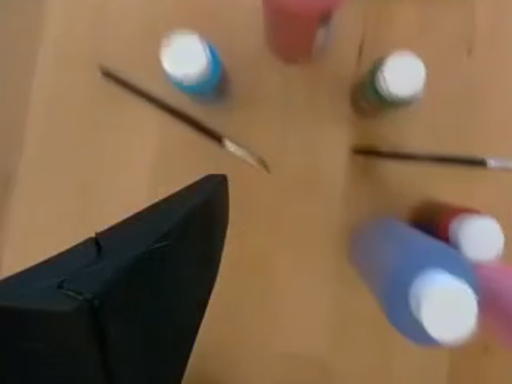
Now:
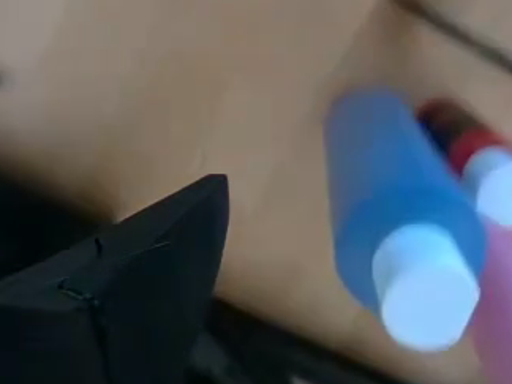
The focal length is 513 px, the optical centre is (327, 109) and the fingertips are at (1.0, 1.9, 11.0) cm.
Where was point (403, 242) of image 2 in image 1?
[420, 284]
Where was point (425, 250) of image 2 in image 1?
[435, 282]
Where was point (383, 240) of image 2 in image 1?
[410, 292]
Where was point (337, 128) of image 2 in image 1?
[360, 256]
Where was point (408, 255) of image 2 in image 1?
[425, 288]
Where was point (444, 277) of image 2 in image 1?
[451, 290]
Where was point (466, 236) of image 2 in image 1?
[460, 271]
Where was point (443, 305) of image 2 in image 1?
[457, 304]
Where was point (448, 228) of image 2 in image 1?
[445, 269]
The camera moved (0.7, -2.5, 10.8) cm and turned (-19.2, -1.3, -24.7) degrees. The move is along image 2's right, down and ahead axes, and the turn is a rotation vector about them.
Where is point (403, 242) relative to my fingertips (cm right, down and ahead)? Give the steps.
In image 1: (420, 284)
Lens distortion: small
Without the rotation = (420, 284) rotated by (19.2, 1.3, 24.7) degrees = (384, 134)
Disparity in y = 134 - 242 = -108 px
Pixels from centre = 134 - 109 = 25 px
Depth = (focal length * move down - pixels from centre * move ahead) / disparity = (513 * (-2.5) - 25 * 10.8) / (-108) = (-1282.5 - 270) / (-108) = -1552.5 / (-108) = 14.4 cm
Right of the camera = (x - centre x) * depth / focal length = (403 - 327) * 14.4 / 513 = 2.1 cm
Down from the camera = (y - centre y) * depth / focal length = (242 - 109) * 14.4 / 513 = 3.7 cm
From the fingertips = (right, down, depth) - fingertips = (2.1, 3.7, 14.4) - (1.0, 1.9, 11.0) = (1.1, 1.8, 3.4) cm
Between the fingers? no
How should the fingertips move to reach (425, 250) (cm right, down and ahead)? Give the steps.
In image 1: (435, 282)
Lens distortion: small
Without the rotation = (435, 282) rotated by (19.2, 1.3, 24.7) degrees = (398, 139)
Disparity in y = 139 - 250 = -111 px
Pixels from centre = 139 - 109 = 30 px
Depth = (focal length * move down - pixels from centre * move ahead) / disparity = (513 * (-2.5) - 30 * 10.8) / (-111) = (-1282.5 - 324) / (-111) = -1606.5 / (-111) = 14.5 cm
Right of the camera = (x - centre x) * depth / focal length = (425 - 327) * 14.5 / 513 = 2.8 cm
Down from the camera = (y - centre y) * depth / focal length = (250 - 109) * 14.5 / 513 = 4.0 cm
From the fingertips = (right, down, depth) - fingertips = (2.8, 4.0, 14.5) - (1.0, 1.9, 11.0) = (1.8, 2.1, 3.5) cm
Between the fingers? no
